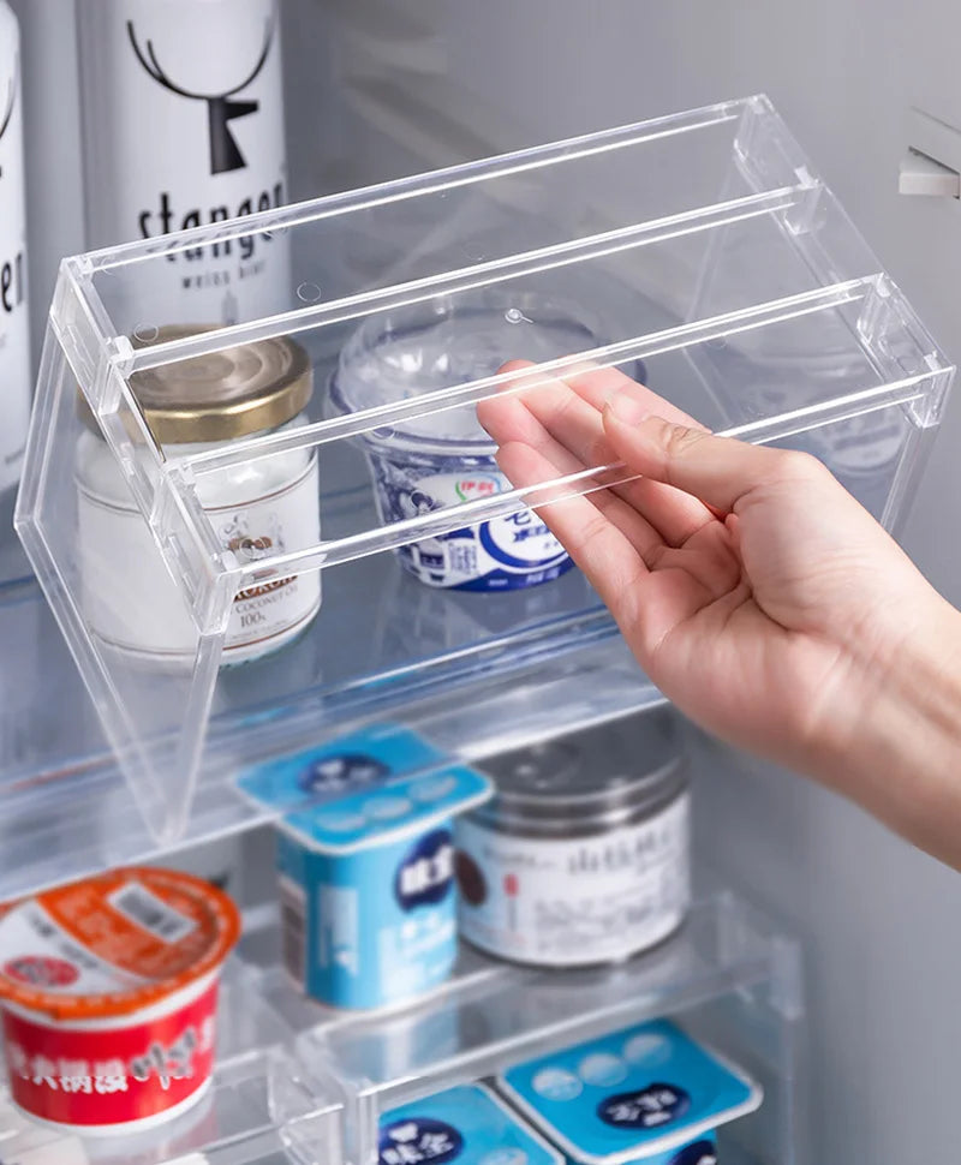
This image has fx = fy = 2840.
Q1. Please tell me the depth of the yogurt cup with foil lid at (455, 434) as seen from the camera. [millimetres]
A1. The yogurt cup with foil lid at (455, 434) sits 835 mm from the camera.

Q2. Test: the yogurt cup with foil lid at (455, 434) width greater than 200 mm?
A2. Nope.

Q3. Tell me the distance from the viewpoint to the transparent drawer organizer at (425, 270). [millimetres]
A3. The transparent drawer organizer at (425, 270) appears at a camera distance of 854 mm.

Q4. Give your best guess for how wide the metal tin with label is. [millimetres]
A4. In reality, the metal tin with label is 93 mm wide.

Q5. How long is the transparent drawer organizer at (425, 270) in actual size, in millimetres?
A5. The real-world length of the transparent drawer organizer at (425, 270) comes to approximately 283 mm.

